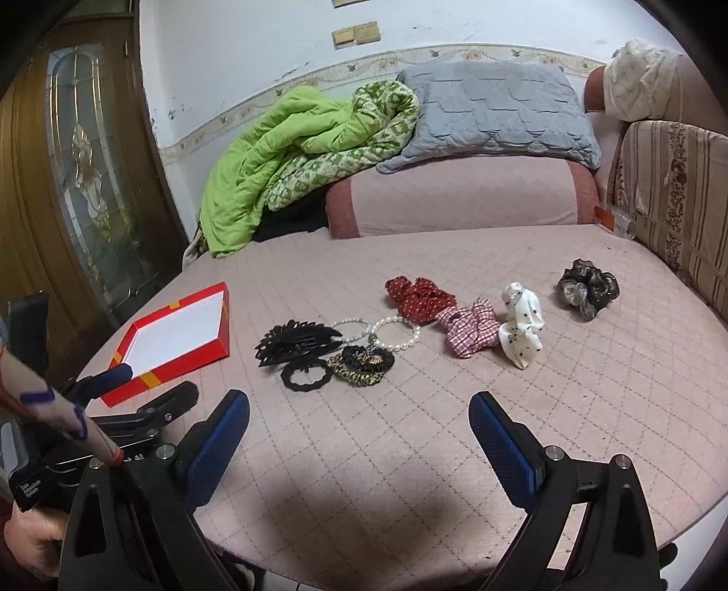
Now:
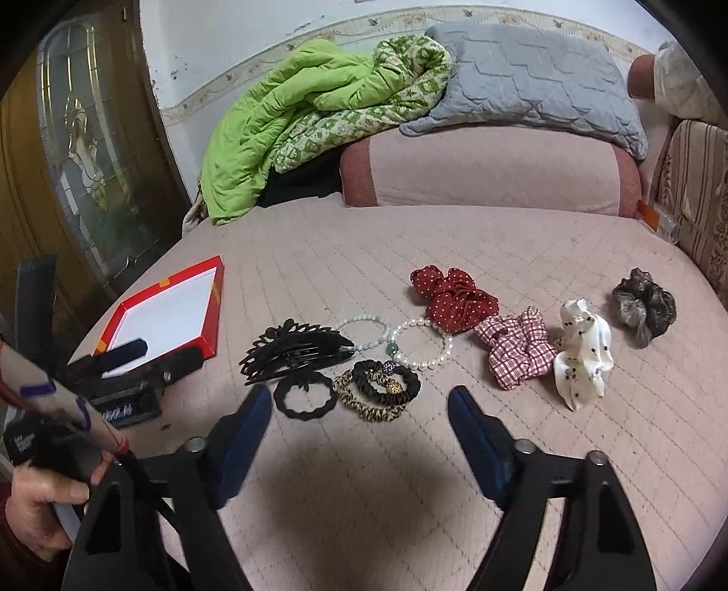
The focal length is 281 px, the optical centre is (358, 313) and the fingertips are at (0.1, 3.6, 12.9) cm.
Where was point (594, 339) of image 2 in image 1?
[524, 306]
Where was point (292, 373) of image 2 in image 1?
[295, 359]
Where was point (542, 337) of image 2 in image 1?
[489, 317]
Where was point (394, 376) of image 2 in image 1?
[374, 355]
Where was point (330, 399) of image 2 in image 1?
[326, 374]
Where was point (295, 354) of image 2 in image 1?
[296, 345]
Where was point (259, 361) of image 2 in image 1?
[269, 349]
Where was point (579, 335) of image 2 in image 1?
[514, 307]
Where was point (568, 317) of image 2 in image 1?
[507, 297]
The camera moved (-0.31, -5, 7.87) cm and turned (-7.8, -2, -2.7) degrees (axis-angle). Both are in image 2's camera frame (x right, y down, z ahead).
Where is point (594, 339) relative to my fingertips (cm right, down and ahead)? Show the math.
In image 1: (524, 306)
Lens distortion: too large to triangulate
Depth: about 15.1 cm
Right of the camera: about 17.4 cm
Down from the camera: about 1.9 cm
From the fingertips = (right, down, depth) - fingertips = (17.4, 1.9, 15.1) - (0.1, 3.6, 12.9) = (17.3, -1.7, 2.2) cm
Would closing now pinch that exact spot? no
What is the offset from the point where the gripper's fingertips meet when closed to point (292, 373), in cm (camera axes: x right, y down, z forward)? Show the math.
In image 1: (295, 359)
Lens distortion: small
With the camera's turn undone = (295, 359) rotated by (7.8, 2, 2.7) degrees = (305, 317)
Disparity in y = 317 - 373 = -56 px
Pixels from centre = 317 - 313 = 4 px
Depth = (focal length * move down - pixels from centre * move ahead) / disparity = (281 * (-5) - 4 * 7.87) / (-56) = (-1405 - 31.48) / (-56) = -1436.48 / (-56) = 25.7 cm
Right of the camera: about -6.2 cm
Down from the camera: about 5.6 cm
From the fingertips = (right, down, depth) - fingertips = (-6.2, 5.6, 25.7) - (0.1, 3.6, 12.9) = (-6.3, 2.0, 12.8) cm
Would closing now pinch that exact spot? no
